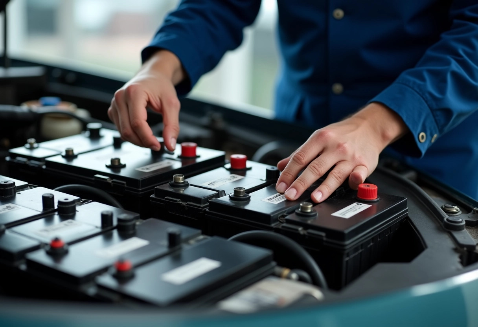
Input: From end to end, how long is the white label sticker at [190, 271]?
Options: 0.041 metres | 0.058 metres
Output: 0.058 metres
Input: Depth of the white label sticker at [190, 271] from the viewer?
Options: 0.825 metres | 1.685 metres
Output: 0.825 metres
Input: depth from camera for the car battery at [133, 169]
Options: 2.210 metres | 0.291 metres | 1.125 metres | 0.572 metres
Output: 1.125 metres
